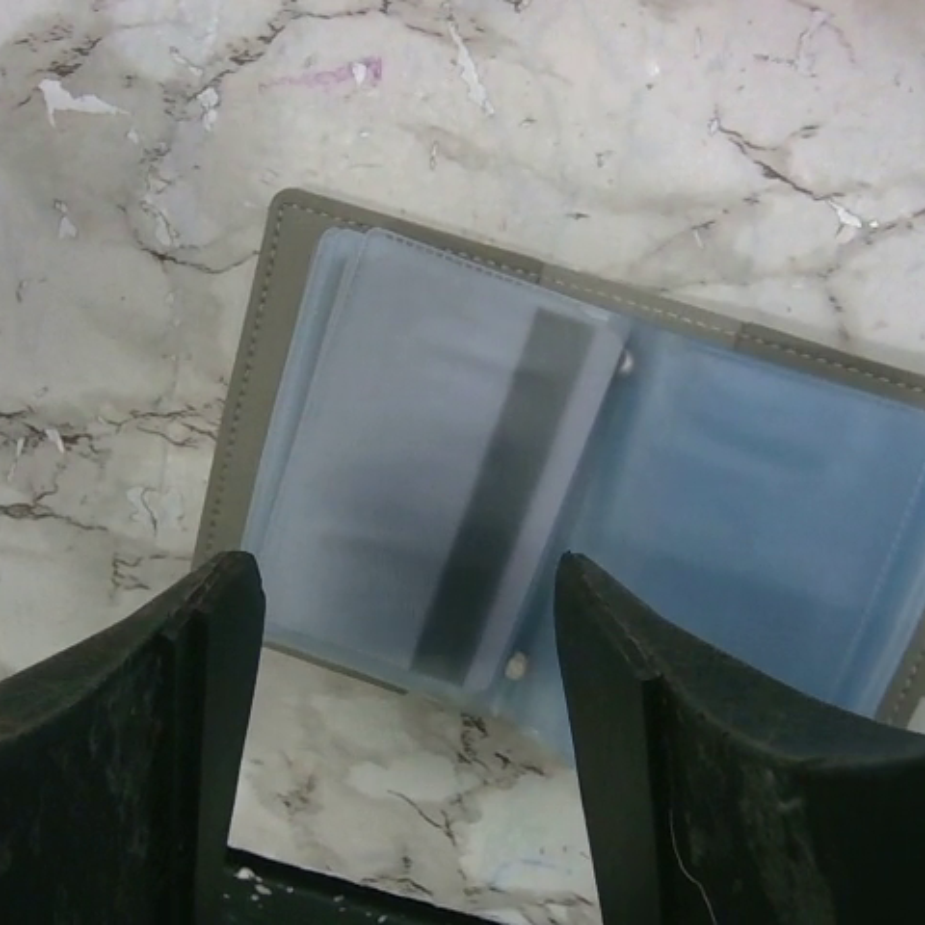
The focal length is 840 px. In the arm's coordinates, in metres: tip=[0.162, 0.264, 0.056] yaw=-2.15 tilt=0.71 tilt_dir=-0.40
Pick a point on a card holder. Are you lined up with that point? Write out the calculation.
Card holder: pixel (494, 413)
Where the gripper would land if it went straight down: (439, 520)
Error right in the image: about 0.012 m
Error up in the image: about 0.025 m
Image right, in the arm's axes = (cos(yaw), sin(yaw)) = (cos(-2.15), sin(-2.15)) = (-0.547, -0.837)
Image up, in the arm's axes = (-sin(yaw), cos(yaw)) = (0.837, -0.547)
Move = error right * image right + error up * image up = 0.012 * (-0.547, -0.837) + 0.025 * (0.837, -0.547) = (0.014, -0.024) m
New position = tip + move = (0.162, 0.264) + (0.014, -0.024) = (0.176, 0.240) m
Distance to move = sqrt(0.014^2 + (-0.024)^2) = 0.028 m
Lined up (within 0.02 m)? 0.028 >= 0.02, so no
